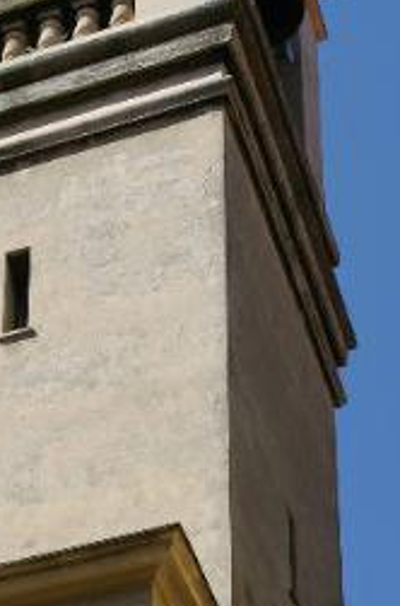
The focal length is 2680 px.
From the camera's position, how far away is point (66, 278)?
16026 millimetres

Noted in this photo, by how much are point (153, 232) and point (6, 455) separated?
1.66m

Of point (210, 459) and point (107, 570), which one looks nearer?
point (107, 570)

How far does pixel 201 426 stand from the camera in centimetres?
1477

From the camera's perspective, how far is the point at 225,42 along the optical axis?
1664 centimetres

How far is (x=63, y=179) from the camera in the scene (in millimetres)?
16604

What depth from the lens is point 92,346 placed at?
15535 mm

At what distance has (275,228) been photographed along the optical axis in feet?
56.6

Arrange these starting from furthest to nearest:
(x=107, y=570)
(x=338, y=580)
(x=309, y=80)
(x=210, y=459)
(x=309, y=80), (x=338, y=580), (x=210, y=459), (x=107, y=570)

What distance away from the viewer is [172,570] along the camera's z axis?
889cm

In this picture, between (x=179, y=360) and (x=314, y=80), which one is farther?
(x=314, y=80)

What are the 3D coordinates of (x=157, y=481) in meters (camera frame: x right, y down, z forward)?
(-0.23, 0.97, 14.65)

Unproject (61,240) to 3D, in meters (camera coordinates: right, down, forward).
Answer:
(-0.84, -0.38, 16.25)

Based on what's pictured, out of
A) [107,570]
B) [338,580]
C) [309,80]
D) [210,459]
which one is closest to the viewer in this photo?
[107,570]

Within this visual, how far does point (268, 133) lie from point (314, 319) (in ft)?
4.69

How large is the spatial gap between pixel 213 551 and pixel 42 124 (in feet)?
12.9

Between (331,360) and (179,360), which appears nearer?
(179,360)

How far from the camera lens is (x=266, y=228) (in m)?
17.1

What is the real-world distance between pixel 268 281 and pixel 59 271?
145 centimetres

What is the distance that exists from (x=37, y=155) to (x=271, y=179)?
5.13 feet

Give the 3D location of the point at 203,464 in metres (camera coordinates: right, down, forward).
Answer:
(0.02, 0.87, 14.56)

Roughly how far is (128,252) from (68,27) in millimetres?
2331

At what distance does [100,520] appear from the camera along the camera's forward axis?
14.7m
